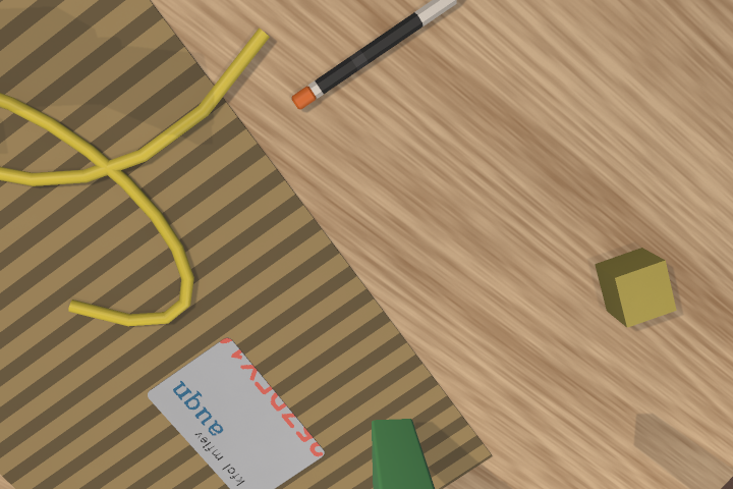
- end effector tip to the pencil at x=371, y=51 distance (centimetres): 23.4
- claw tip to the spot at x=268, y=103 distance (centimetres): 22.7
- the block at x=635, y=286 sideways correction (centimetres; use signs: + is right): +18.2
- tool tip to the block at x=635, y=286 along axis (centimetres): 20.9
- the card at x=235, y=420 along-axis offset from the fingertips (centimetres): 22.1
- the spot at x=252, y=386 forward offset from the gripper tips along the tool axis (centimetres): 22.1
